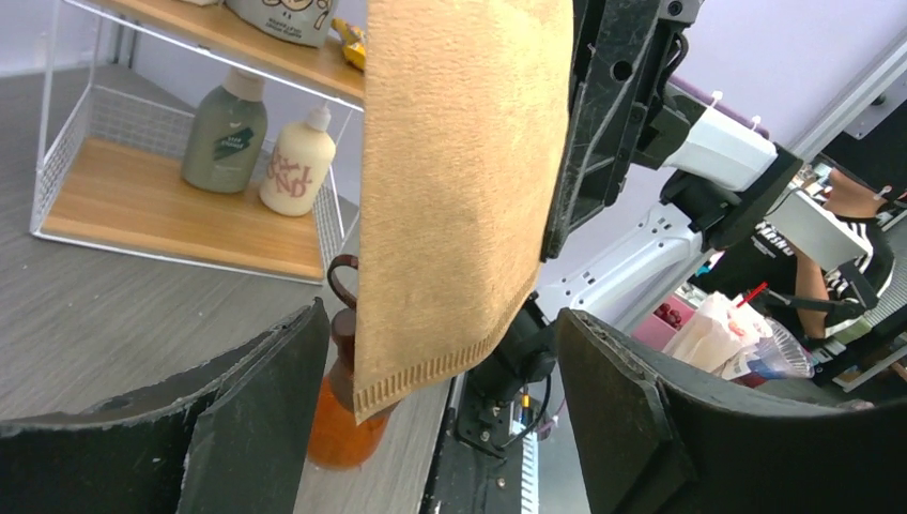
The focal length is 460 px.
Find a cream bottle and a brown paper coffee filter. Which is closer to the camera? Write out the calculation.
Cream bottle: at (304, 149), depth ≈ 61.4 cm
Brown paper coffee filter: at (439, 305), depth ≈ 11.7 cm
Comparison: 11.7 < 61.4
Answer: brown paper coffee filter
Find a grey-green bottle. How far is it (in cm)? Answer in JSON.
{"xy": [231, 115], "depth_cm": 56.5}
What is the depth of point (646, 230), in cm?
52.6
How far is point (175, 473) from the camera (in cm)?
6.5
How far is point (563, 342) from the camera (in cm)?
13.8
